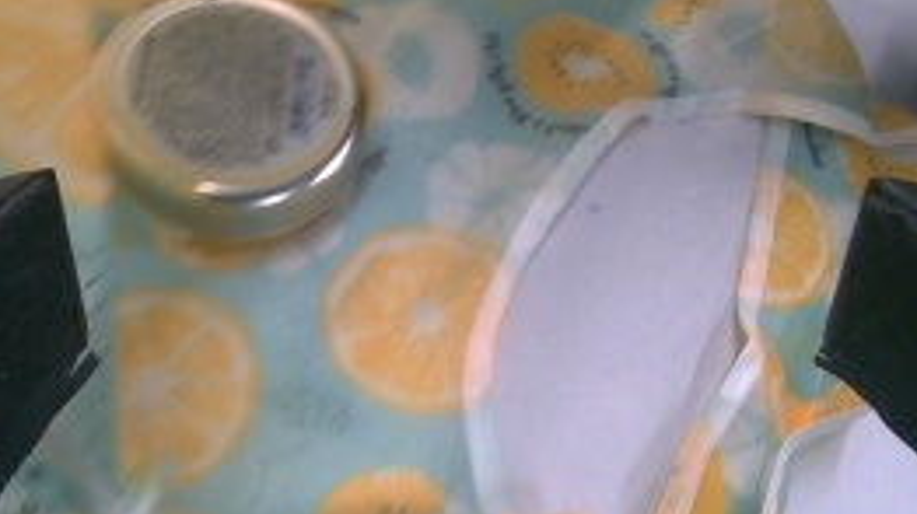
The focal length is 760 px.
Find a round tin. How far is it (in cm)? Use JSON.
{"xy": [236, 89], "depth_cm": 19.0}
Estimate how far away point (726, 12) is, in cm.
25.2
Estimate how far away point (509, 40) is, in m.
0.247
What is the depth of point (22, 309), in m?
0.072
